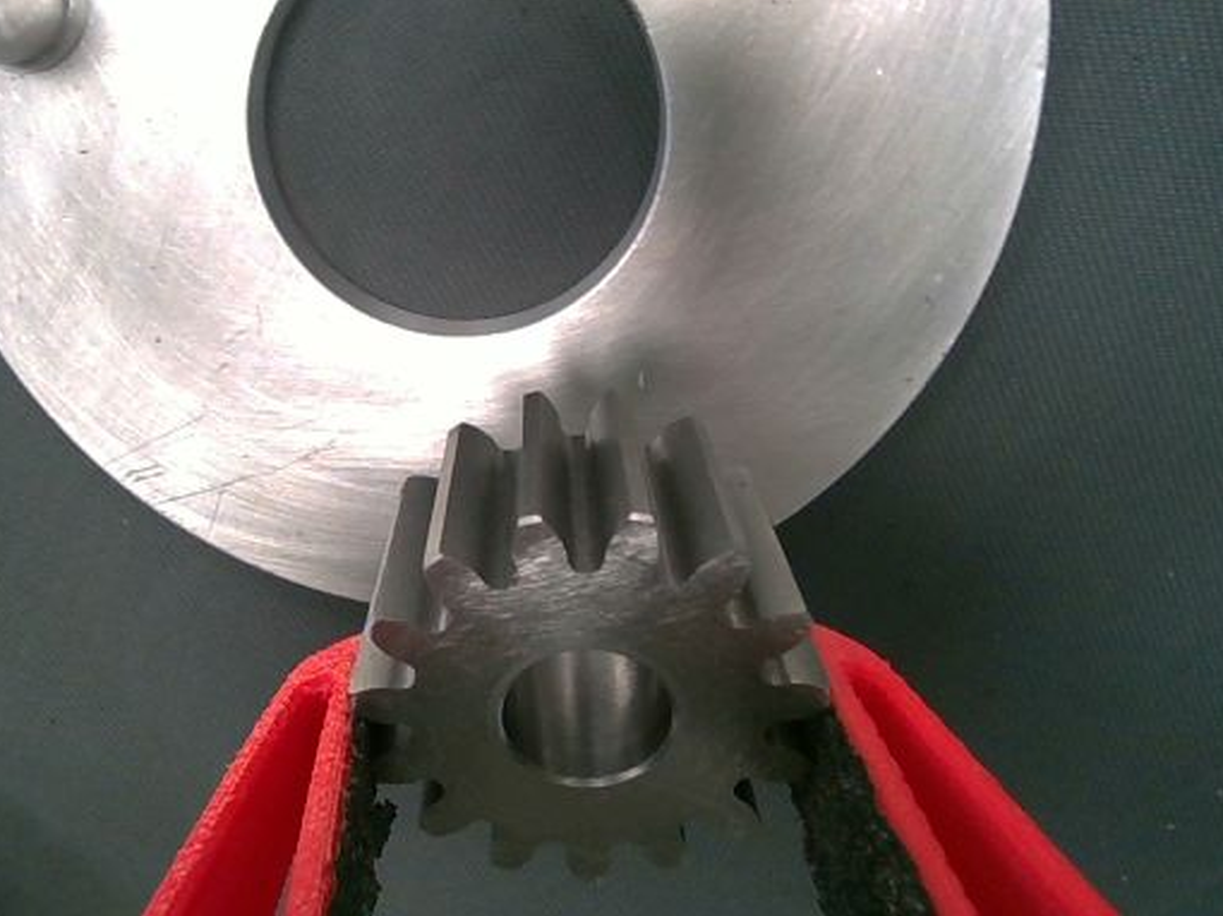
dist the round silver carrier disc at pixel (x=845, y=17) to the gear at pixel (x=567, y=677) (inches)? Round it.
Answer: Looks like 3 inches.
